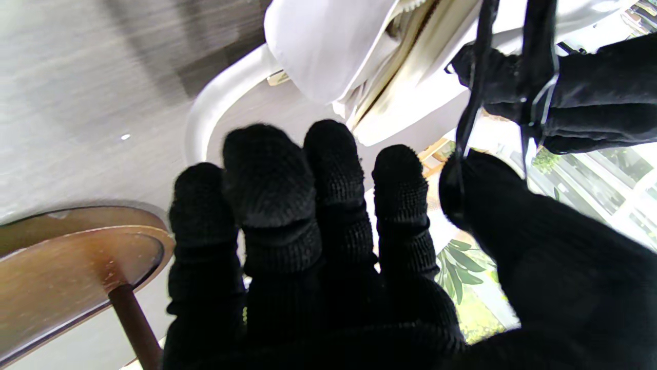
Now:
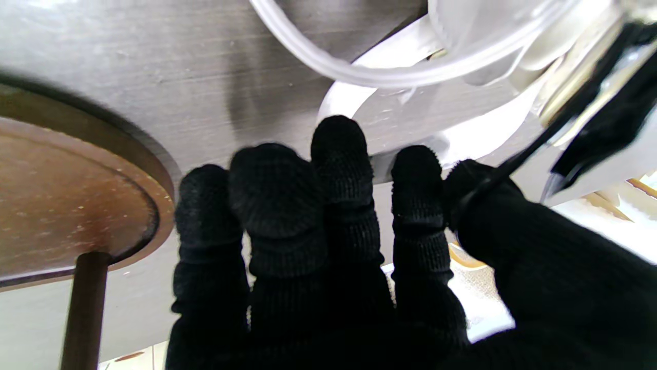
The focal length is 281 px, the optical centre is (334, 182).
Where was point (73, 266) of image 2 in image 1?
[106, 300]
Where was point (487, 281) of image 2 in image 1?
hidden
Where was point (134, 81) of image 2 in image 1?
[134, 179]
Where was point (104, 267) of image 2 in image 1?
[130, 292]
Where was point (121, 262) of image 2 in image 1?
[140, 286]
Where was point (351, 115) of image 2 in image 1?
hidden
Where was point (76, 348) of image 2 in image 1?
[142, 346]
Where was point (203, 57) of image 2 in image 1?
[175, 150]
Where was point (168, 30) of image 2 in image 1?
[152, 146]
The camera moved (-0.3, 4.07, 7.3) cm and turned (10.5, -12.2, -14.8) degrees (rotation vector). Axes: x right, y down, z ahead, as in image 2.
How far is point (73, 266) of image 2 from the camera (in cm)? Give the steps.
Match in image 1: (106, 300)
Lens distortion: small
Without the rotation = (106, 300) rotated by (-10.5, 12.2, 14.8) degrees = (154, 290)
Disparity in x = 154 - 73 = 81 px
Pixels from centre = 154 - 334 = -180 px
Depth = (focal length * move right - pixels from centre * move ahead) / disparity = (281 * (-0.3) - (-180) * 7.3) / 81 = (-84.3 - (-1314)) / 81 = 1229.7 / 81 = 15.2 cm
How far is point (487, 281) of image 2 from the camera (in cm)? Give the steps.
Match in image 1: hidden, so can't triangulate
Estimated depth: about 53.1 cm
